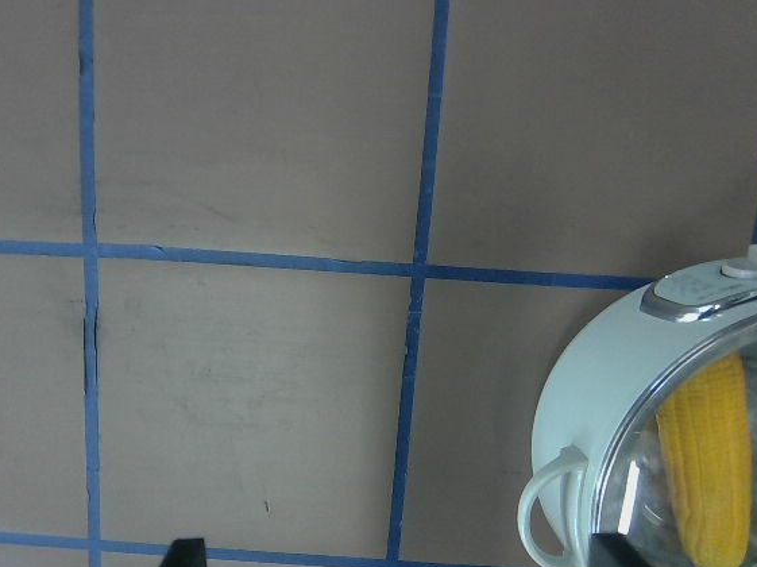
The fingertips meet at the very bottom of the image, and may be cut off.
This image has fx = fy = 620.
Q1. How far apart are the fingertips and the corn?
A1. Roughly 30.0cm

